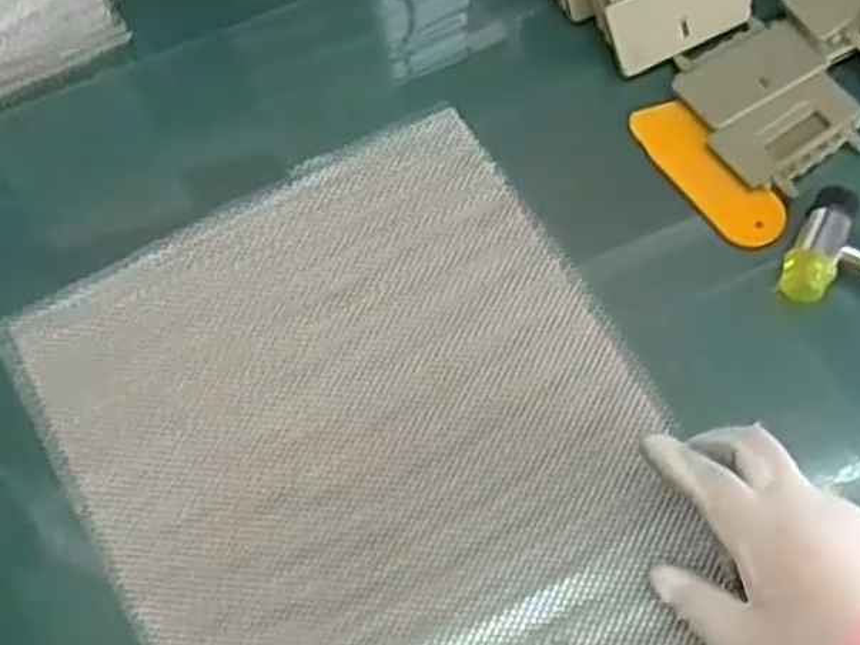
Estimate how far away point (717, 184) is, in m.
0.55
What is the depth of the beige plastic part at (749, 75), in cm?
55.9
